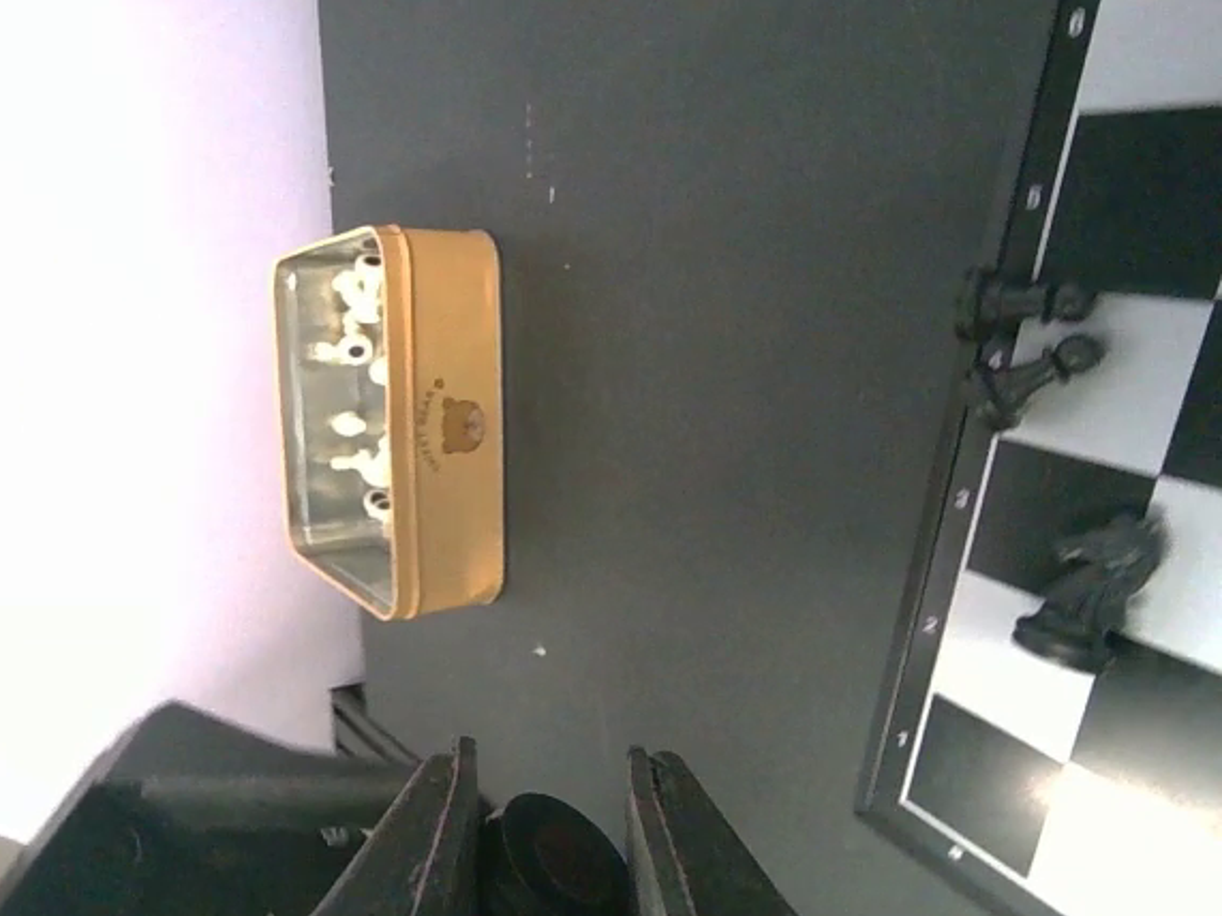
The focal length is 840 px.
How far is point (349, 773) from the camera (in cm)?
13.1
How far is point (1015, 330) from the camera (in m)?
0.175
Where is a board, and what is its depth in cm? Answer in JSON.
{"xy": [1054, 786], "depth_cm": 17.7}
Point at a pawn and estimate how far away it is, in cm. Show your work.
Position in the image: (1000, 394)
Endpoints: (972, 404), (1098, 362)
Apparent span = √((1098 − 972)² + (404 − 362)²) = 133 px
Real span ≈ 2.6 cm
Depth = focal length × real span ÷ apparent span = 840 × 2.6 ÷ 133 = 16.4 cm
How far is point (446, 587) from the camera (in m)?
0.404
